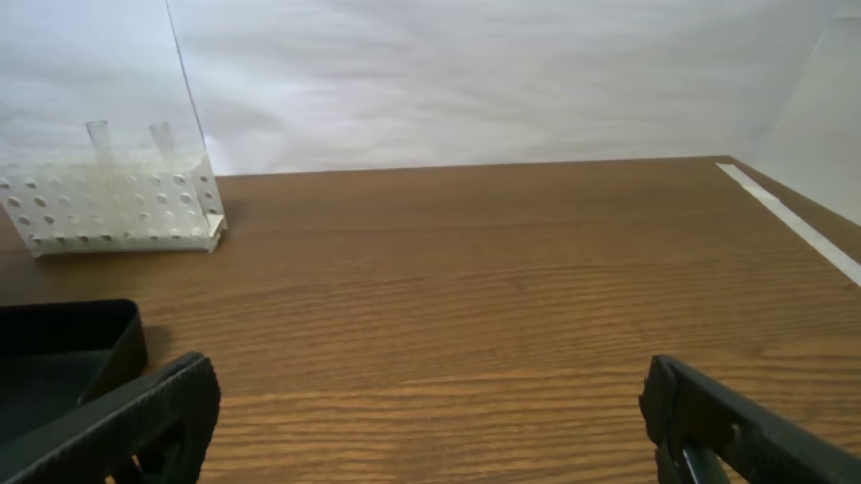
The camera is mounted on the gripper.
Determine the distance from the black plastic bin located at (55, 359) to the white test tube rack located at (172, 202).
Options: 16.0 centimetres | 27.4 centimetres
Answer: 16.0 centimetres
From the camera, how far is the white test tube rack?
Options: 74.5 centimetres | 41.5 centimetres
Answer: 41.5 centimetres
